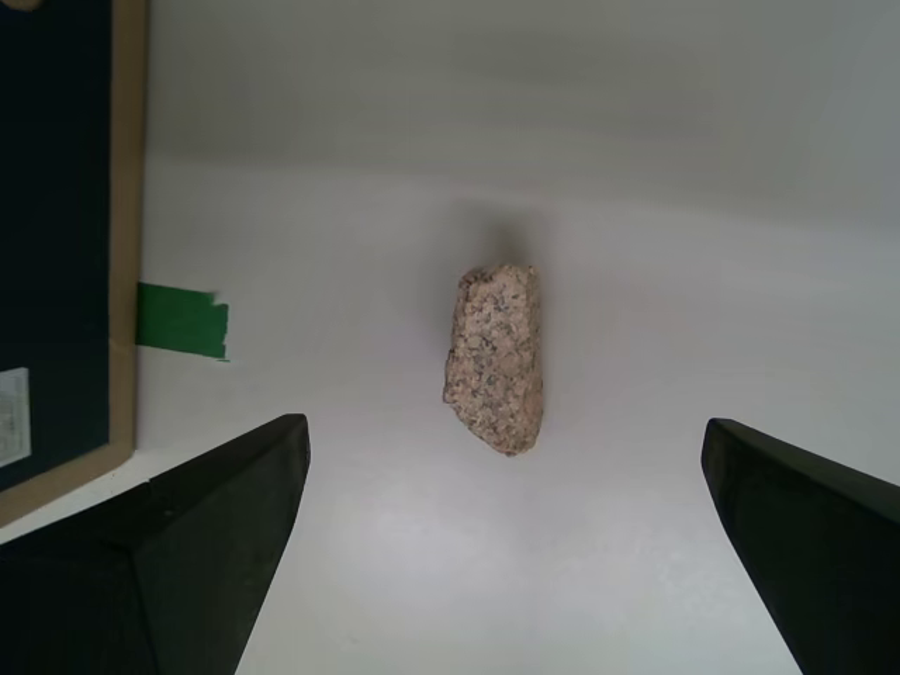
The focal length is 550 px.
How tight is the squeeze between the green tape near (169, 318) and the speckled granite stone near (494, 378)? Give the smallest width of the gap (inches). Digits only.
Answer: 4
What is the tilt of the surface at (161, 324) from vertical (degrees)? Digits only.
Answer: 89
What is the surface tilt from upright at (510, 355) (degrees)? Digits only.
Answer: 51
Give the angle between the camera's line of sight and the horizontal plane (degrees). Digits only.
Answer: 77
